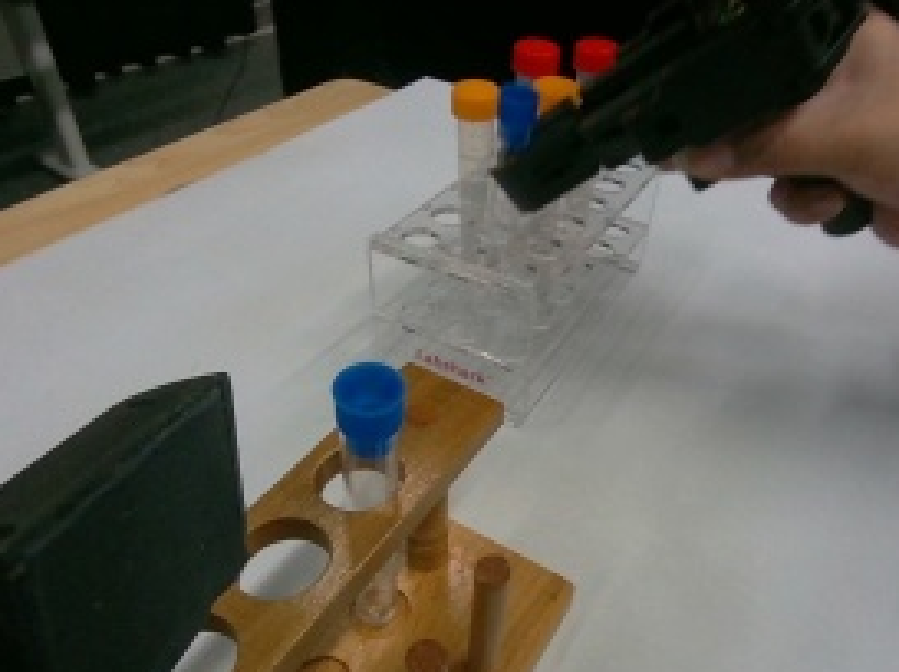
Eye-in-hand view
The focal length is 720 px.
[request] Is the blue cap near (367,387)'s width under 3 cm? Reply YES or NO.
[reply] YES.
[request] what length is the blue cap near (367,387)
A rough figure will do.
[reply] About 2 cm.
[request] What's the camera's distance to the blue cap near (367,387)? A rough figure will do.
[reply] About 17 cm.
